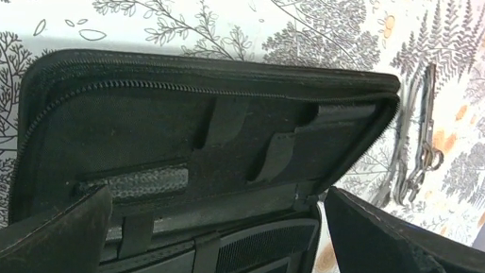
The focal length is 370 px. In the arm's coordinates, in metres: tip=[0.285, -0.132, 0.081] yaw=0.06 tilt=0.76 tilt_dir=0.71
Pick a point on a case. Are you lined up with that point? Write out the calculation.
Case: pixel (215, 154)
Where the gripper would land if it went straight down: (170, 159)
Error right in the picture ≈ 0.026 m
Error up in the picture ≈ -0.004 m
Picture right, in the arm's axes = (cos(yaw), sin(yaw)) = (cos(0.06), sin(0.06)) = (0.998, 0.060)
Picture up, in the arm's axes = (-sin(yaw), cos(yaw)) = (-0.060, 0.998)
Move = error right · picture right + error up · picture up = 0.026 · (0.998, 0.060) + (-0.004) · (-0.060, 0.998) = (0.026, -0.002) m
Goal = tip + move = (0.285, -0.132) + (0.026, -0.002) = (0.311, -0.134) m
Distance to move = √(0.026² + (-0.002)²) = 0.026 m
Lined up (within 0.02 m)? 0.026 ≥ 0.02, so no
